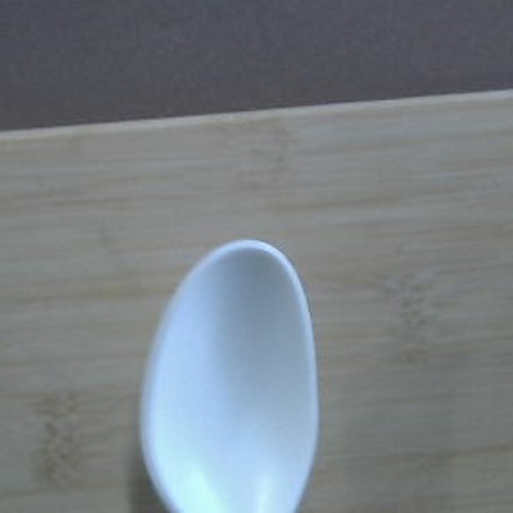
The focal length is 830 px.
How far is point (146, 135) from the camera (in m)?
0.17
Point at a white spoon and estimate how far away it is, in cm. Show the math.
Pixel: (232, 375)
Endpoints: (146, 462), (311, 462)
Size in pixels = 311 − 146 = 165 px
Real size ≈ 3.1 cm
Distance = focal length × real size / size in pixels = 830 × 3.1 / 165 = 15.6 cm
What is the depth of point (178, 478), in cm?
15.5
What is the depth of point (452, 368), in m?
0.17
